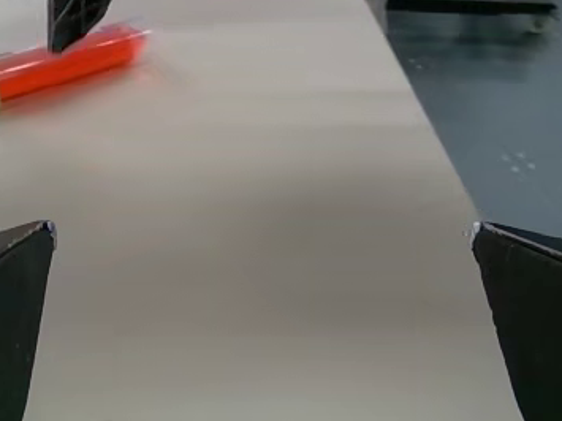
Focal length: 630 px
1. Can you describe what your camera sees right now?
I'm looking at a pale, mostly empty tabletop, with the dark tips of my gripper at the left and right edges. At the upper left, a shiny orange-red object lies on the table with something black beside it. Past the table's right edge there is a grey-blue floor, with something dark at the top.
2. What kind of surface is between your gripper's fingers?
It is a smooth, pale tabletop.
3. Straight-line distance, the orange-red tube at (57, 68) to the spot at (413, 157)? Use mm.
214
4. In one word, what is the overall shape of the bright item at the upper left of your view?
Elongated
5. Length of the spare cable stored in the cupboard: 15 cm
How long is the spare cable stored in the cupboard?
15 cm
